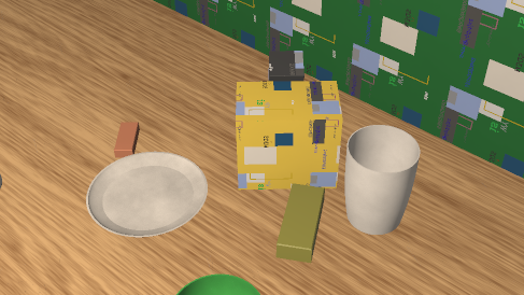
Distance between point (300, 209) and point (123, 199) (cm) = 23.2
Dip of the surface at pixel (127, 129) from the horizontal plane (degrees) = 0
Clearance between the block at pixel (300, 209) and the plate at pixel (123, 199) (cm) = 10.6
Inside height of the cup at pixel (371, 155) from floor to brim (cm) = 11.2
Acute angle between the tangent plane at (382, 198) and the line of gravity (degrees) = 2
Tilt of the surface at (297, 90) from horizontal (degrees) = 0
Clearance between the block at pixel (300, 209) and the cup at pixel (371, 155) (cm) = 2.8
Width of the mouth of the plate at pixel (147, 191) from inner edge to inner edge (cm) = 15.0
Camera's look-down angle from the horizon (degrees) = 42
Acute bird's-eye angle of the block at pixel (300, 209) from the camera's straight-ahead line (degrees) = 13
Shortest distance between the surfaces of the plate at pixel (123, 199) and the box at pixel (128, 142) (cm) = 0.6
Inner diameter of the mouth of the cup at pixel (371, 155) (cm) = 8.3
